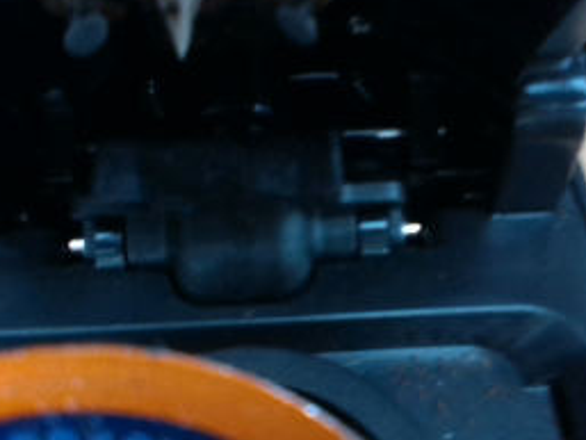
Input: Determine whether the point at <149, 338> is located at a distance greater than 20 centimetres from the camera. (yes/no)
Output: no
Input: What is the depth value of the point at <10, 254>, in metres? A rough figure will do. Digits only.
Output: 0.12
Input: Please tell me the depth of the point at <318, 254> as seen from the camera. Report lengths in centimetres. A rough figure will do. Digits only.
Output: 11
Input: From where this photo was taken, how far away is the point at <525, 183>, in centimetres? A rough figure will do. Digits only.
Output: 11
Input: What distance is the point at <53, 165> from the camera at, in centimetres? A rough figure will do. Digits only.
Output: 13
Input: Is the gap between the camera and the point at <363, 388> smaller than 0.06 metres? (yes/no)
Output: no
